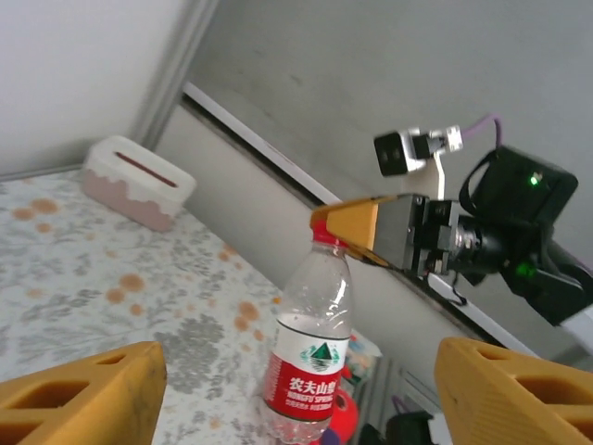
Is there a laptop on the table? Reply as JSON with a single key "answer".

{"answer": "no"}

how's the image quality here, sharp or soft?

It's a bit soft and grainy overall.

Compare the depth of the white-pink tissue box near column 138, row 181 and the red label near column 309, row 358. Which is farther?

the white-pink tissue box

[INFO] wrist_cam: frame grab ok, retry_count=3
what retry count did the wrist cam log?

The logged retry count is 3.

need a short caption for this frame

Robot gripper at the cap of a water bottle

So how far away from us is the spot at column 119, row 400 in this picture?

~7.3 centimeters

